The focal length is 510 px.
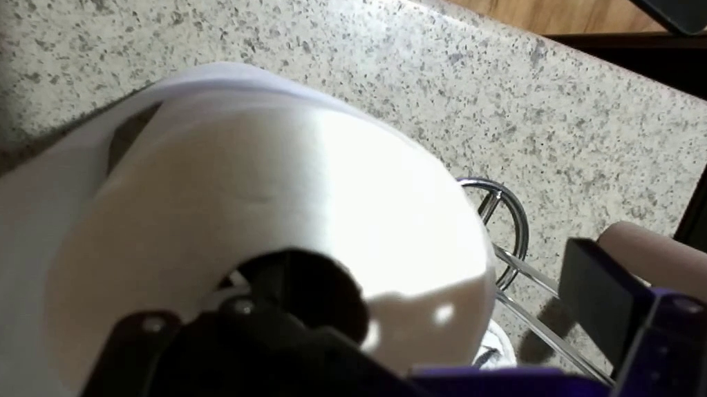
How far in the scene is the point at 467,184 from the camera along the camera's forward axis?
467mm

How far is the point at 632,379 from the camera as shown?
90 mm

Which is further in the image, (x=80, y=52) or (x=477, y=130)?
(x=477, y=130)

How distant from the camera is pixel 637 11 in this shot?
1.491 meters

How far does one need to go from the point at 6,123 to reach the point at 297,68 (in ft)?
0.704

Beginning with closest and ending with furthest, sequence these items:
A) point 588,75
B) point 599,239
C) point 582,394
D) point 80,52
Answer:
point 582,394, point 80,52, point 588,75, point 599,239

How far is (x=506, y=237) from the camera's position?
1.643 feet

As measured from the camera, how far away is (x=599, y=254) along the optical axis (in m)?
0.149

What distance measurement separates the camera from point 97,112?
365 mm

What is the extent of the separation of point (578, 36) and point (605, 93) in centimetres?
34.0

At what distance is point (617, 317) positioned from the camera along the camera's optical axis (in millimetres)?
134

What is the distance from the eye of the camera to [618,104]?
497 mm

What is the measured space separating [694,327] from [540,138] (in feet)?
1.280

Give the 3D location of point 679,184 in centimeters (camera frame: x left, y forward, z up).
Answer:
(-33.8, 54.6, 1.5)

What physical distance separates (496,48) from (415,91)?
0.268 ft

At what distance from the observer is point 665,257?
1.547ft

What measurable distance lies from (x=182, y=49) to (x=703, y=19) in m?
0.487

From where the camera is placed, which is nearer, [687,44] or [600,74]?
[600,74]

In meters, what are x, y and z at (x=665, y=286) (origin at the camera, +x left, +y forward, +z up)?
(-0.277, 0.467, -0.079)

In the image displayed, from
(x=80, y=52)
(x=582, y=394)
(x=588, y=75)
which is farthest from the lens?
(x=588, y=75)

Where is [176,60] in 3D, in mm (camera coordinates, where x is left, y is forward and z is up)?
(132, 371, 103)

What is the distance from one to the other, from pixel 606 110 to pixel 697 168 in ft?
0.457

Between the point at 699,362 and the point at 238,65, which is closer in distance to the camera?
the point at 699,362
